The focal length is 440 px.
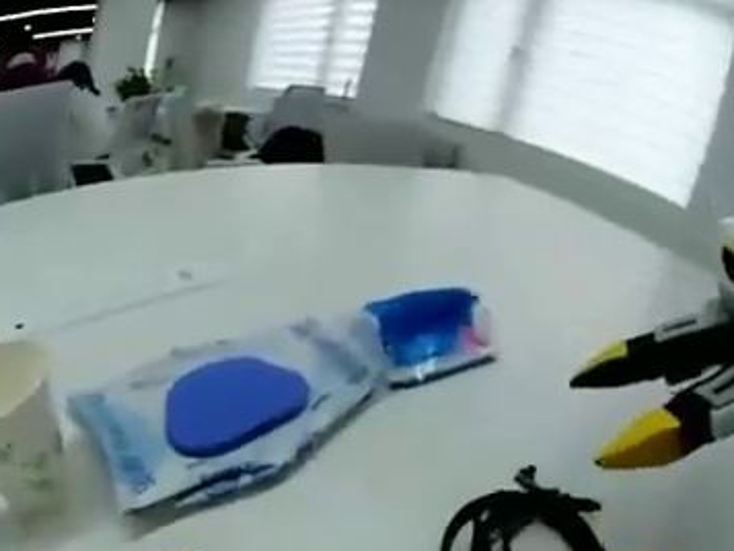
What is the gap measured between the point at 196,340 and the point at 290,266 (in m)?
0.201

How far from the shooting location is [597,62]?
6.459 ft

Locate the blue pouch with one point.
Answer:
(430,329)

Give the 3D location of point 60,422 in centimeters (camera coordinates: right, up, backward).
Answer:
(-28.2, -11.4, -30.4)

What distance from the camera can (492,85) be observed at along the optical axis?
2605 millimetres

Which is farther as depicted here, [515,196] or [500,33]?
[500,33]

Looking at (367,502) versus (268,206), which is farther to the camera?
(268,206)

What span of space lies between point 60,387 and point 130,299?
177 mm

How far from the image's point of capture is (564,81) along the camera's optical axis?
2.170 m

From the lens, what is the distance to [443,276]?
0.592 metres

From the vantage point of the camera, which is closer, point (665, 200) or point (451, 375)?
point (451, 375)

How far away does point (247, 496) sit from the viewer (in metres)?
0.261

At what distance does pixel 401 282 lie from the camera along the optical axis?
569 millimetres

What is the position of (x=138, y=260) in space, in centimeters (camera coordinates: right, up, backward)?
(-36.1, 3.7, -62.3)

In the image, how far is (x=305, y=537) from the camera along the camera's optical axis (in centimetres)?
23.5

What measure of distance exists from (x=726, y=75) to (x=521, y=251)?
5.715 ft

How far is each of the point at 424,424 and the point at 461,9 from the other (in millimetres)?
3197

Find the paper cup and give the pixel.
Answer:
(5, 428)

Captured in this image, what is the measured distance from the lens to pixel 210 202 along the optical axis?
0.910 m

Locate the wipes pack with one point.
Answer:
(223, 414)
